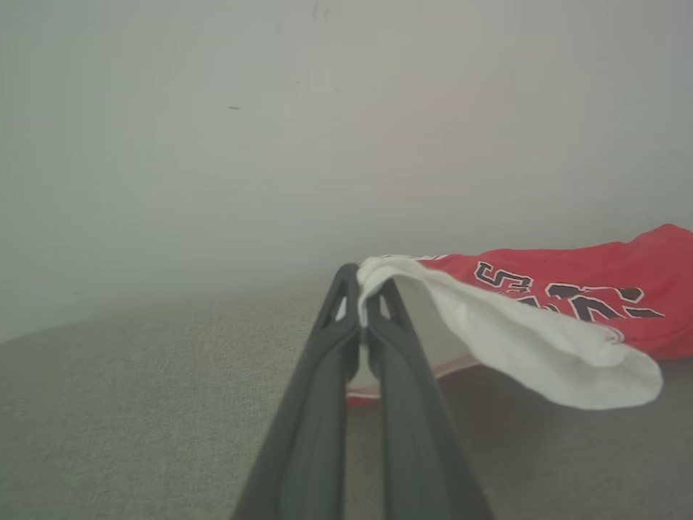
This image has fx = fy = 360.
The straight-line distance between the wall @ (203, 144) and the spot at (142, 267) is 21.5 cm.
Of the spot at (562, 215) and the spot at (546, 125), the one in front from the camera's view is the spot at (546, 125).
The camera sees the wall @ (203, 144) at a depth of 44.6 cm.
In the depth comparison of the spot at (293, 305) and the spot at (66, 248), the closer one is the spot at (293, 305).
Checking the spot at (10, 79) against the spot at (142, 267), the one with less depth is the spot at (10, 79).
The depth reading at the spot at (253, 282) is 55.2 cm.
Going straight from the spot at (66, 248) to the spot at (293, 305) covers 38.7 cm.
